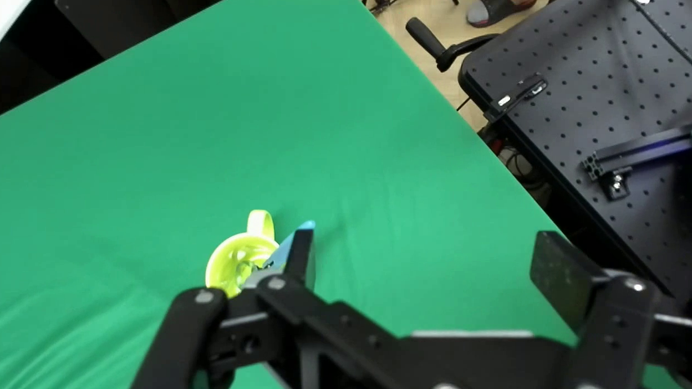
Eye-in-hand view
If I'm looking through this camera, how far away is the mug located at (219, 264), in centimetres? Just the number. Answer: 44.1
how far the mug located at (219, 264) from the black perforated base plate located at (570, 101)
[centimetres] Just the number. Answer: 52.0
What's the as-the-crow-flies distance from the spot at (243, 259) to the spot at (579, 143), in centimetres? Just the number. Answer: 47.1
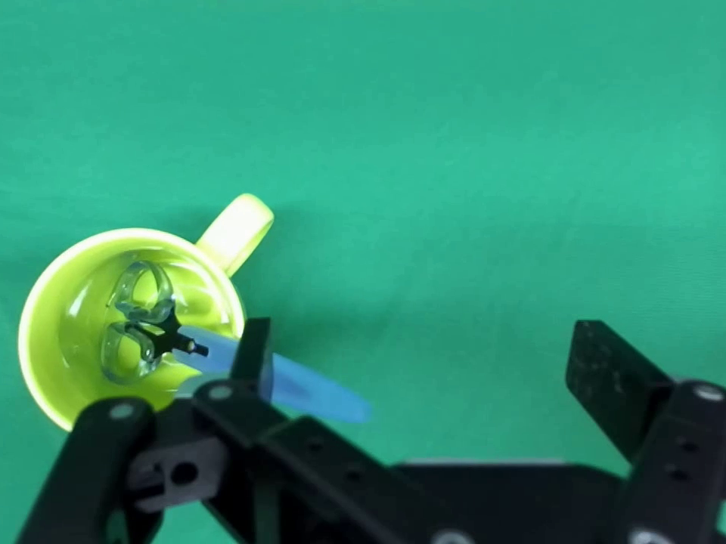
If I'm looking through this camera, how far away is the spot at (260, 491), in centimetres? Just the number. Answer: 9.4
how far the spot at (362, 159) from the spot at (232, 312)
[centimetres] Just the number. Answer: 15.0
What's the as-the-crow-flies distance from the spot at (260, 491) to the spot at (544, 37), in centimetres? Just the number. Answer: 34.7
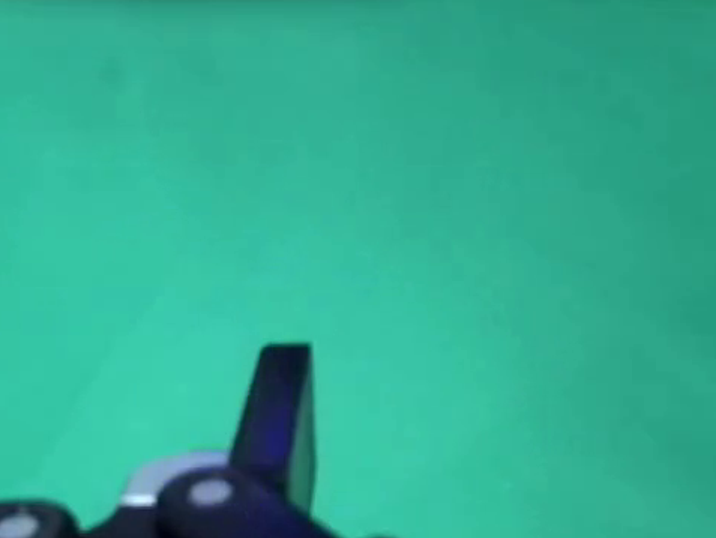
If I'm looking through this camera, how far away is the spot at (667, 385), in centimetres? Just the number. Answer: 54.4
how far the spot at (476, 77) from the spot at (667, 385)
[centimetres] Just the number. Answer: 18.0
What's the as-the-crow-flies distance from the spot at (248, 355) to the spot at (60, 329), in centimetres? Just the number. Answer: 9.3
